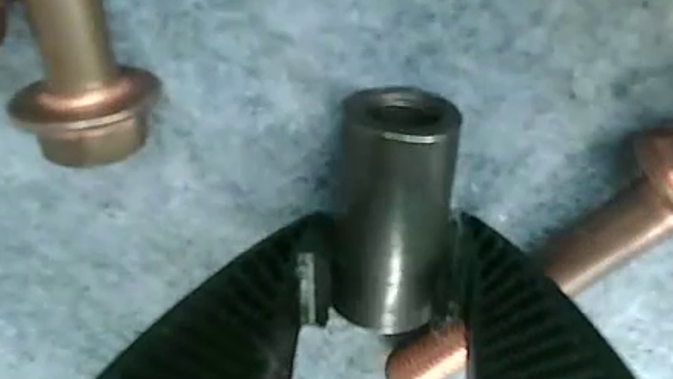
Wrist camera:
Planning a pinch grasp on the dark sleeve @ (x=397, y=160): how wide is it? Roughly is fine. 18 millimetres
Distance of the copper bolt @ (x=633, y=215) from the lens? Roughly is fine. 103 millimetres
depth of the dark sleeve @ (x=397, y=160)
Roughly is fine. 97 millimetres
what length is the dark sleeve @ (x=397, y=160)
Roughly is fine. 40 millimetres
